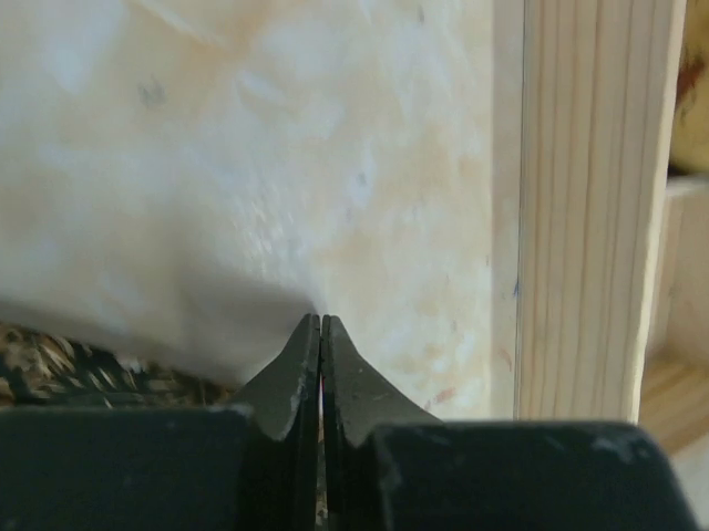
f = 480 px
| Distance (the point at 359,71, the point at 667,116) (cm) | 8.9 |
| closer: the point at 654,322 or the point at 359,71 | point at 359,71 |
| the point at 397,350 distance from viewpoint (cm) | 17.2 |
| which nearer the point at 667,116 or the point at 78,370 | point at 78,370 |
| the point at 195,274 camera depth (cm) | 12.9 |
| sensor-to-point at 441,148 distance (cm) | 16.3 |
